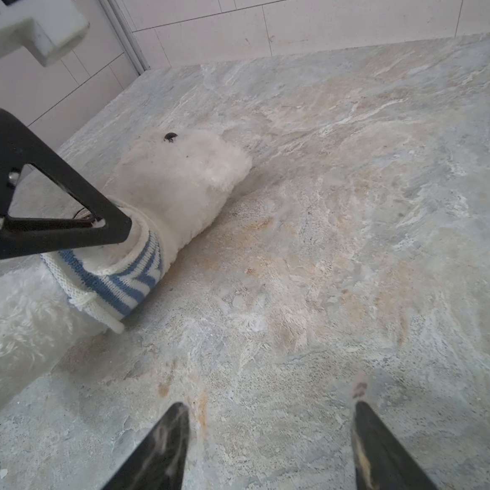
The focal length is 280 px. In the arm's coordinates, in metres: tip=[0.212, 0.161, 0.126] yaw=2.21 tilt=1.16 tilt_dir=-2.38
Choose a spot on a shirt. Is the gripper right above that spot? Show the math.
Shirt: at (119, 274)
Spot straight below the gripper: (311, 459)
Error right in the image ≈ -0.130 m
Error up in the image ≈ 0.113 m
Image right, in the arm's axes = (cos(yaw), sin(yaw)) = (cos(2.21), sin(2.21)) = (-0.597, 0.803)
Image up, in the arm's axes = (-sin(yaw), cos(yaw)) = (-0.803, -0.597)
Move = error right × image right + error up × image up = -0.130 × (-0.597, 0.803) + 0.113 × (-0.803, -0.597) = (-0.013, -0.172) m
Target = tip + move = (0.212, 0.161) + (-0.013, -0.172) = (0.199, -0.011) m
Distance to move = √((-0.013)² + (-0.172)²) = 0.172 m
Lined up (within 0.02 m)? 0.172 ≥ 0.02, so no
